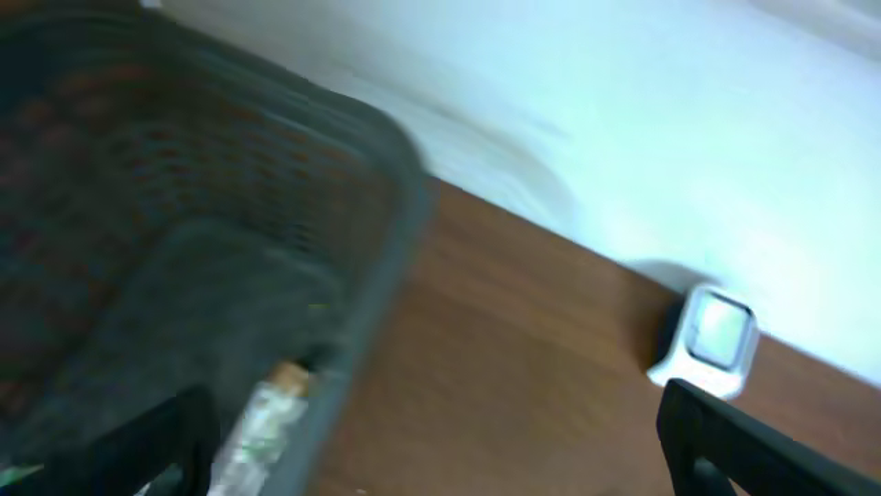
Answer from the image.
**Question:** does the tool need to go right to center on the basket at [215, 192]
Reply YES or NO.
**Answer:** NO

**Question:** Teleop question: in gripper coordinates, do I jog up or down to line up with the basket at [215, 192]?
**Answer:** down

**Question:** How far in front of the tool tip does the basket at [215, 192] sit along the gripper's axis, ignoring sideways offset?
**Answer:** 0.371 m

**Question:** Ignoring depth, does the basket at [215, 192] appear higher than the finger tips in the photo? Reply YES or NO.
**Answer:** YES

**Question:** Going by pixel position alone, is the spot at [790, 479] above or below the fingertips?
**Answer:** below

